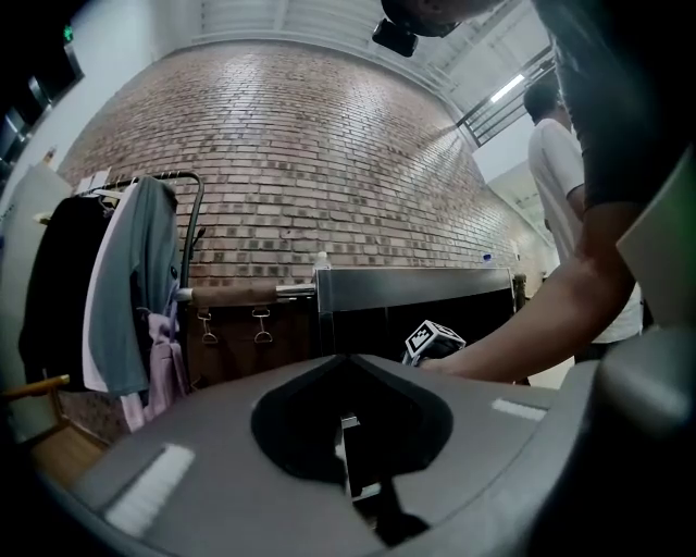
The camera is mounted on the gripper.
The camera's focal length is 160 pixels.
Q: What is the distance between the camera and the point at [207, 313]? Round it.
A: 22 cm
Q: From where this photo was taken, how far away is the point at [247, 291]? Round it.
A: 25 cm
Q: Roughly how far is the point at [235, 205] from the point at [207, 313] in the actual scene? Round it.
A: 68 cm
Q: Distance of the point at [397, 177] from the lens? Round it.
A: 110 cm
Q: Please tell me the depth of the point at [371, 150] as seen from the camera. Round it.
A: 106 cm
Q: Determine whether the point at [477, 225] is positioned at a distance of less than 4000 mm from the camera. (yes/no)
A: yes
